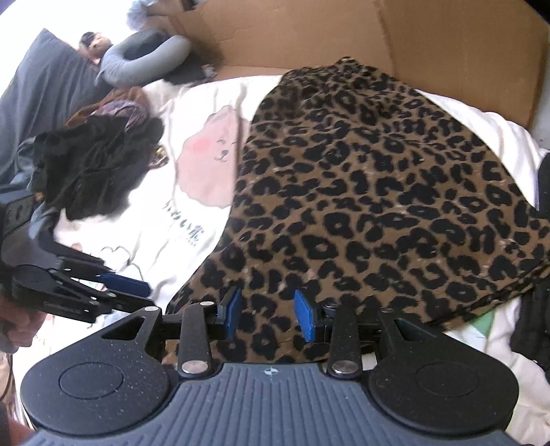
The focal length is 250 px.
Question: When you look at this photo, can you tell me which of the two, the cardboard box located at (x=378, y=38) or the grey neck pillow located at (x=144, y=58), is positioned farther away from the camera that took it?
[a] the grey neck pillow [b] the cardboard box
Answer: a

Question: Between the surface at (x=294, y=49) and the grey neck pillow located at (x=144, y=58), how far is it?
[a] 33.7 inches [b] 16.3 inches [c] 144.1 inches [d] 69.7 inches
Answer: b

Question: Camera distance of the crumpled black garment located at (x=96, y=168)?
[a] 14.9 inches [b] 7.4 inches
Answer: a

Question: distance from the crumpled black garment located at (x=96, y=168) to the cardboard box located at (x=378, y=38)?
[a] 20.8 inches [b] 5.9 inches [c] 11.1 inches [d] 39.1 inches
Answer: a

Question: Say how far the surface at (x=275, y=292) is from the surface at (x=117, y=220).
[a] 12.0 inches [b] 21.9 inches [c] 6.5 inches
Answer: a

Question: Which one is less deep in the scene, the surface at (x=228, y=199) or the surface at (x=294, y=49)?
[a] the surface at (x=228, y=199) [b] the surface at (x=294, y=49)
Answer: a

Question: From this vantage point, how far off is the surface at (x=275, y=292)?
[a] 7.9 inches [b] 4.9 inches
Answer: a

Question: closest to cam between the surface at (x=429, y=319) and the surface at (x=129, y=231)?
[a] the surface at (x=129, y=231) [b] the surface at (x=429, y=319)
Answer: b

